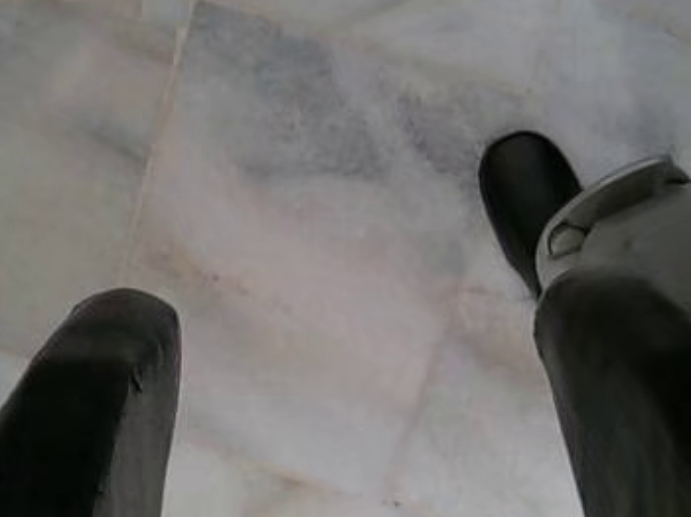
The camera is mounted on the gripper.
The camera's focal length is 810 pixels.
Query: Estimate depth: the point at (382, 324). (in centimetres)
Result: 64.9 centimetres
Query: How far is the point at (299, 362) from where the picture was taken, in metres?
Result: 0.662 metres
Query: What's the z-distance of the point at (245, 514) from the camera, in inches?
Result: 27.2 inches
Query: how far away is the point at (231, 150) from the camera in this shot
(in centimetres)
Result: 63.7 centimetres
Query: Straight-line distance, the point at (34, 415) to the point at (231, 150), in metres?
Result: 0.583 metres
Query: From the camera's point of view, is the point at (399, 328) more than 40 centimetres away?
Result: yes
